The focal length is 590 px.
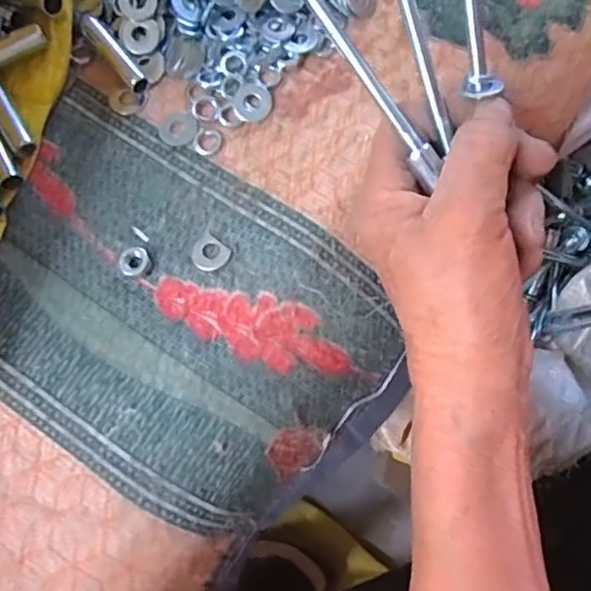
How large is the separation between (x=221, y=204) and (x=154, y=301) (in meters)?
0.05

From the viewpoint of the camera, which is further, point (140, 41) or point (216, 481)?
point (140, 41)

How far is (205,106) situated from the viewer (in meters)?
0.28

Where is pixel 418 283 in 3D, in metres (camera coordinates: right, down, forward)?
(0.046, -0.004, 0.218)

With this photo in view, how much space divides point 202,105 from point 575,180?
32.2cm

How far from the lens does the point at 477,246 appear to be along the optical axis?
20.9 centimetres

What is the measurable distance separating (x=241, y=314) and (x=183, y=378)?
37 millimetres

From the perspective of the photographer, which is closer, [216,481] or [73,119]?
[216,481]

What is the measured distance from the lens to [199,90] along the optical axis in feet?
0.93

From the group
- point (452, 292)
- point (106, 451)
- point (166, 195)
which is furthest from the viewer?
point (166, 195)

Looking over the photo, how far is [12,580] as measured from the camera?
23.2 cm

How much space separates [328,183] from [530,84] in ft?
0.38

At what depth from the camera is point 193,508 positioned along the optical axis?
248mm

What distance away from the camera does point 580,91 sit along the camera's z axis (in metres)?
0.30

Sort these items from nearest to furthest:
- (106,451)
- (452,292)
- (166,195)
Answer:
1. (452,292)
2. (106,451)
3. (166,195)

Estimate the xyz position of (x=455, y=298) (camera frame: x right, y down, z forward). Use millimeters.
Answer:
(57, 1, 210)

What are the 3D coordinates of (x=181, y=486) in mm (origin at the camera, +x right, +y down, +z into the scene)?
(-47, 79, 245)

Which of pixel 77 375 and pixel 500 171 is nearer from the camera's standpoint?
pixel 500 171

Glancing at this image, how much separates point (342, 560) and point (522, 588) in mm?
488

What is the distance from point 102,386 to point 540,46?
0.869 feet

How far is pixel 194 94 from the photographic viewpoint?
285mm

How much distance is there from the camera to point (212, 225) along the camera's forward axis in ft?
0.89

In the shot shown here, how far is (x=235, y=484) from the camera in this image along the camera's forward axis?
25.6 centimetres
